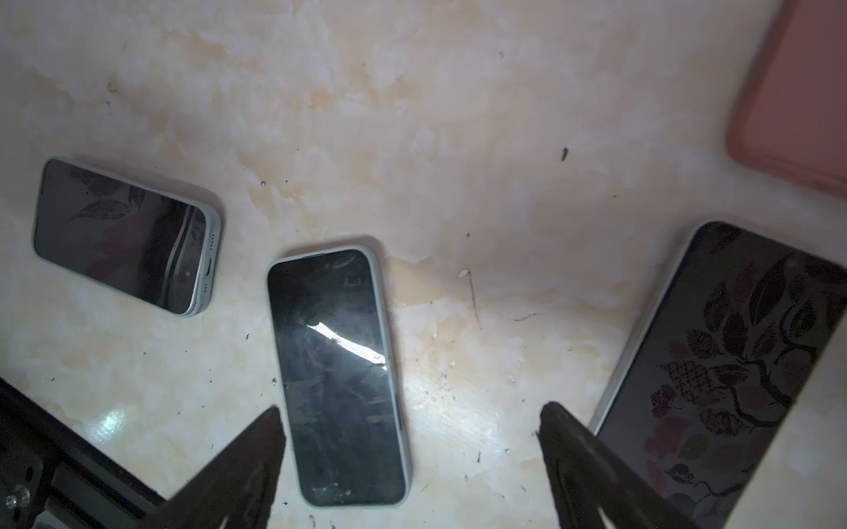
(1) How far left or right of the fingertips is the phone @ (x=128, y=234)? In centimeters, please. Roughly is fine.
Solution: 20 cm left
(2) Along the hand's own axes, what displacement gets it to the case lip @ (x=407, y=467)? In centimeters, please. Roughly is fine.
Solution: 0 cm left / 10 cm down / 4 cm forward
(3) how much further does the gripper need to advance to be level with the phone @ (x=128, y=234)
In centimeters, please. Roughly is fine.
Solution: 13 cm
